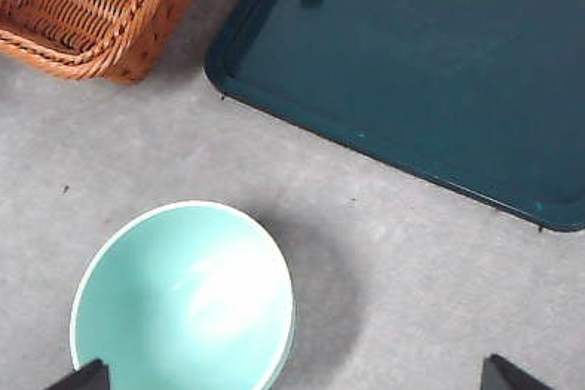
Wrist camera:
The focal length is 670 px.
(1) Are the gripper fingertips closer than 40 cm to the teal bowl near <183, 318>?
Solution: Yes.
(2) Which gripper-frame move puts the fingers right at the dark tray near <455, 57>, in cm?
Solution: 9.5 cm to the right, 1.7 cm up, 30.5 cm forward.
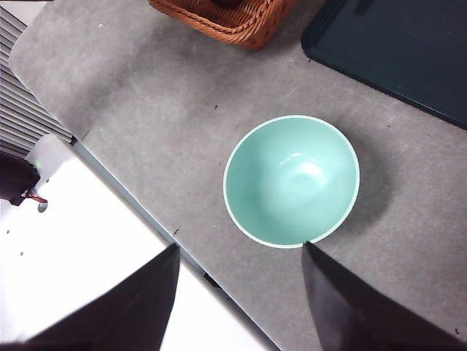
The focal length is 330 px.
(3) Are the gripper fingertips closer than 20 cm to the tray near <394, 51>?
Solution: No.
